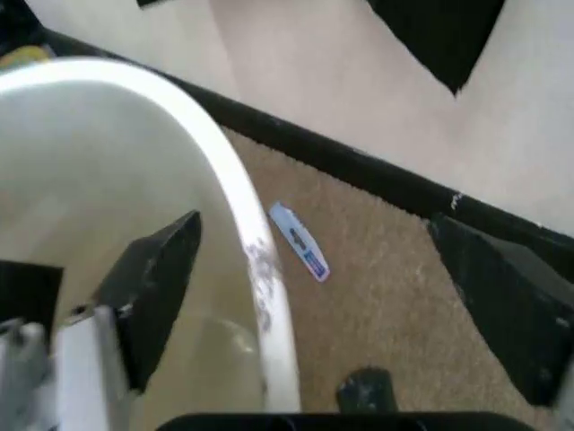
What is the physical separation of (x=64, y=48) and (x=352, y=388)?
0.721 m

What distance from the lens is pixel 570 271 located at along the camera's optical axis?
0.288m

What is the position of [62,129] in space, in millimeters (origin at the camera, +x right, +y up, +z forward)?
(-117, 35, 151)

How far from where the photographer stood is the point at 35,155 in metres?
0.155

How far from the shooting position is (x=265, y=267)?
10.0 cm

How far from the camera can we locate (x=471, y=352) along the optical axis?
312 mm

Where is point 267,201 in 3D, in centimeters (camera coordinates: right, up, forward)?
(-2.4, 1.8, 42.1)

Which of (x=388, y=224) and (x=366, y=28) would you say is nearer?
(x=366, y=28)

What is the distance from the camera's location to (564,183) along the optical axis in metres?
0.235

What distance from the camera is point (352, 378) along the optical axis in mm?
325

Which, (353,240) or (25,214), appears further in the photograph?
(353,240)

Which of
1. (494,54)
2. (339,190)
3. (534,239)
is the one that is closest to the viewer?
(494,54)

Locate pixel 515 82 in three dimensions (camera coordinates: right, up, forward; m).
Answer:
(0.165, 0.073, 0.206)

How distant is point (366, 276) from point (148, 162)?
0.904 ft

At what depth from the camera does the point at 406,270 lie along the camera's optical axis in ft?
1.150

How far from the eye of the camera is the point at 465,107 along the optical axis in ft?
0.780

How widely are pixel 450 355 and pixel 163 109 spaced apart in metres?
0.334

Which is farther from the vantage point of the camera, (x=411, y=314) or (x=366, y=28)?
(x=411, y=314)

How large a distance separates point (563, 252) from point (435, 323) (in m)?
0.128

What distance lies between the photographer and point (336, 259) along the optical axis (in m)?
0.371

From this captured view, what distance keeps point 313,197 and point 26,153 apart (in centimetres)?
30.1

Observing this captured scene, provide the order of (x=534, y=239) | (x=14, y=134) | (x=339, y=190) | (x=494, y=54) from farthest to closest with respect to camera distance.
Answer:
1. (x=339, y=190)
2. (x=534, y=239)
3. (x=494, y=54)
4. (x=14, y=134)

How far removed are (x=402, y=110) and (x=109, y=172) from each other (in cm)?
24.2
